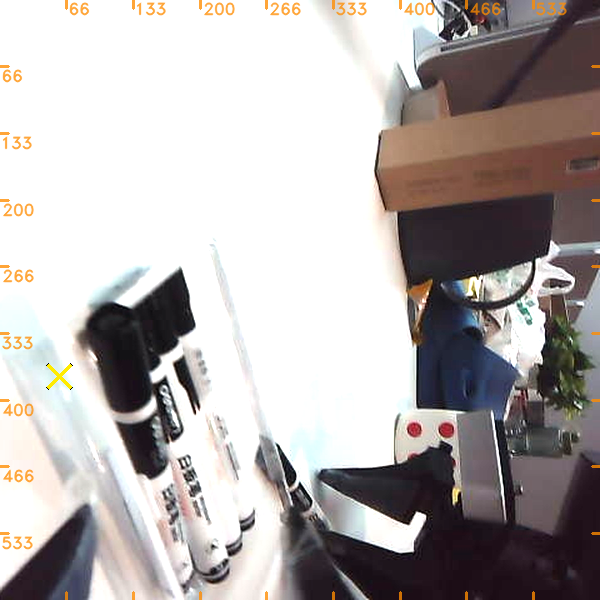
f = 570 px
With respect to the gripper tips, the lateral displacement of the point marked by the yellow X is 57mm to the left.
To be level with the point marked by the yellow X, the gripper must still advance 98mm.
